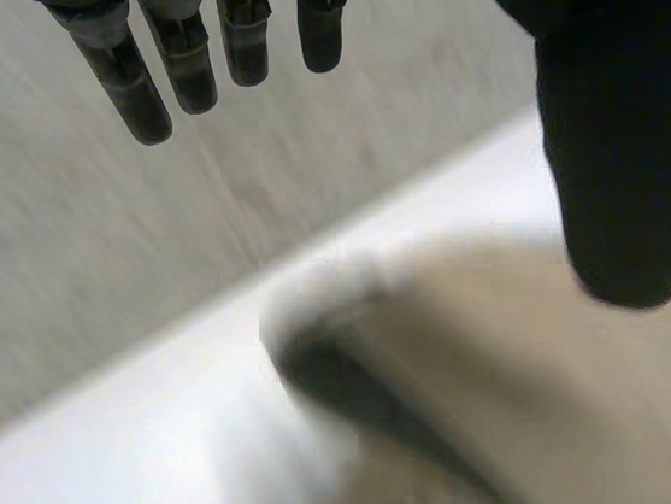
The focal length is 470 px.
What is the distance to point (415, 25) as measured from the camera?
70.0cm

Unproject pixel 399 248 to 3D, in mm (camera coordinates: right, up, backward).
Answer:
(73, 4, -540)

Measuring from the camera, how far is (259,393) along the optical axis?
406 millimetres

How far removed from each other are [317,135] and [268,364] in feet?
1.142

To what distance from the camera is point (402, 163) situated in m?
0.732

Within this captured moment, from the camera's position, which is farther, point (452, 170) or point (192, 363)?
point (452, 170)

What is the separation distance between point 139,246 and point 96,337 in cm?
12.2

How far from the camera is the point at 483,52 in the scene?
765 millimetres

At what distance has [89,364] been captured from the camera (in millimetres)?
578

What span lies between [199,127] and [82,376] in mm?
339

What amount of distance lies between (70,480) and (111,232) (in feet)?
0.899

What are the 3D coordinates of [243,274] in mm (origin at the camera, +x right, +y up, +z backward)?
(-125, -30, -649)

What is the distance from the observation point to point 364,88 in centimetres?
68.0

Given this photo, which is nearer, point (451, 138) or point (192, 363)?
point (192, 363)

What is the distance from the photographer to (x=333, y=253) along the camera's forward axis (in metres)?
0.615

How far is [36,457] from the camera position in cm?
46.6

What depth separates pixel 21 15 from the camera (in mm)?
488

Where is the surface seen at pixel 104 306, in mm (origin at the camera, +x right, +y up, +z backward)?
(-282, -67, -575)

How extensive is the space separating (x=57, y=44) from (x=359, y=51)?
0.376 metres

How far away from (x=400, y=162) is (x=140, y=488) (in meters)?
0.547

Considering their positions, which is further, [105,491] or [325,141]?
[325,141]
